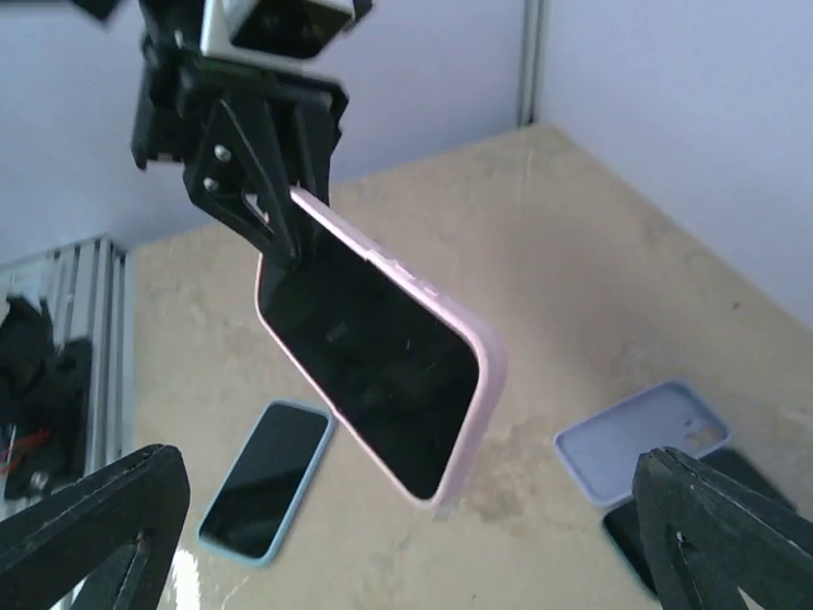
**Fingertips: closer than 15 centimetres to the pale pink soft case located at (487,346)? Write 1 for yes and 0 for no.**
1

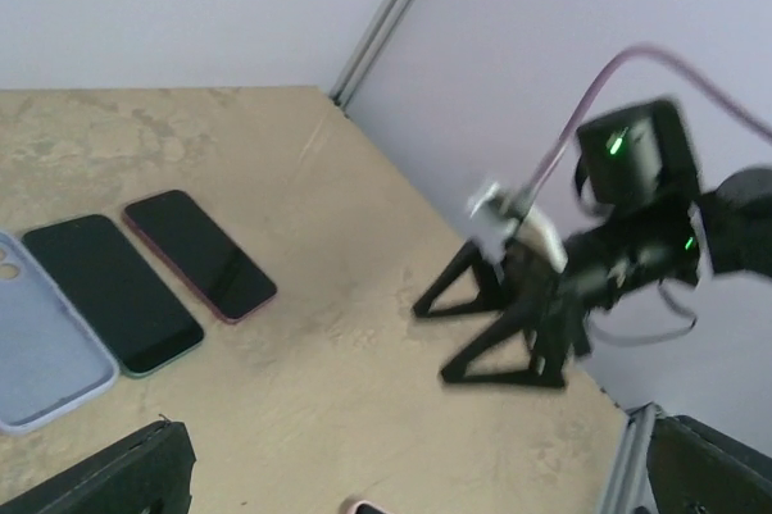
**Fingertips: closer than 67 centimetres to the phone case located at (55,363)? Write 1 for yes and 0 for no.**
1

